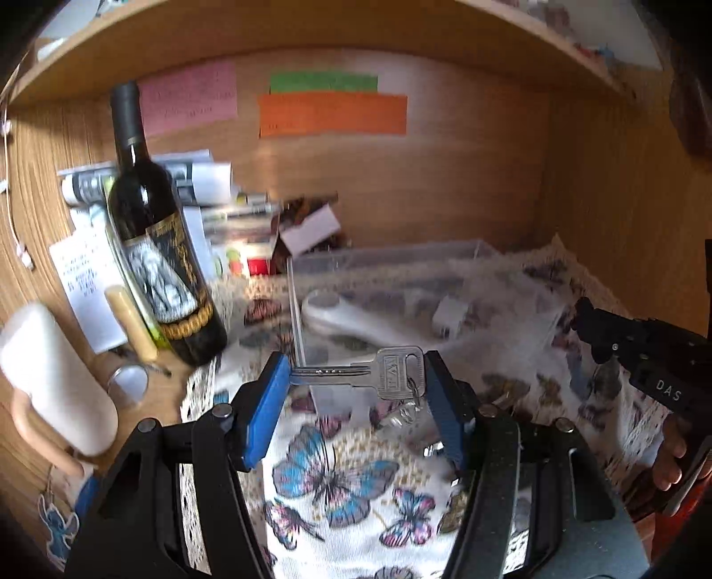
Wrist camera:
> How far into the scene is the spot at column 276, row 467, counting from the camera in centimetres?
The distance from the camera to the spot at column 276, row 467 is 17.1 cm.
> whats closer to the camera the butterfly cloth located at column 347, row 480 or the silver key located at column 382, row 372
Of the butterfly cloth located at column 347, row 480 and the silver key located at column 382, row 372, the shallower in depth is the silver key.
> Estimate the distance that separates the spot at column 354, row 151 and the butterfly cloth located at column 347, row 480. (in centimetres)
The segment joining the spot at column 354, row 151 and the butterfly cloth located at column 347, row 480 has a length of 38.4 cm.
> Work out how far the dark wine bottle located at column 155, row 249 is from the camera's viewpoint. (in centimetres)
Along the camera's viewing axis, the dark wine bottle located at column 155, row 249 is 17.7 cm out.
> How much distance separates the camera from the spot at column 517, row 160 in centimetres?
The depth of the spot at column 517, row 160 is 40.0 cm.
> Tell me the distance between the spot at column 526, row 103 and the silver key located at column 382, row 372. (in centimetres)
The distance of the spot at column 526, row 103 from the silver key located at column 382, row 372 is about 51.6 cm.
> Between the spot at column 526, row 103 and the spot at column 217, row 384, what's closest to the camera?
For the spot at column 526, row 103 versus the spot at column 217, row 384, closer to the camera is the spot at column 217, row 384.
